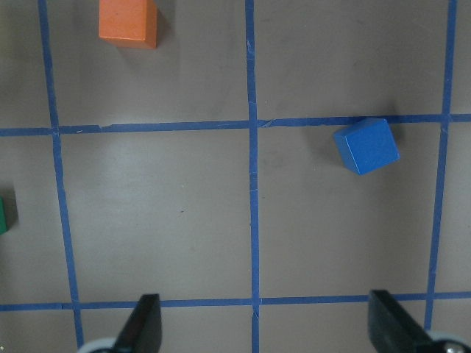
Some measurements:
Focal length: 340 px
On which side of the blue block located at (365, 143), right or left as the camera sees it, should a brace go so it doesn't tip when the gripper pushes it sideways?
Right
When the blue block located at (365, 143) is pulled away from the green block located at (2, 211), which side of the blue block located at (365, 143) goes last, left or right?
Left
If the green block located at (2, 211) gets towed away from the middle of the image, which side goes last, left or right?
Right
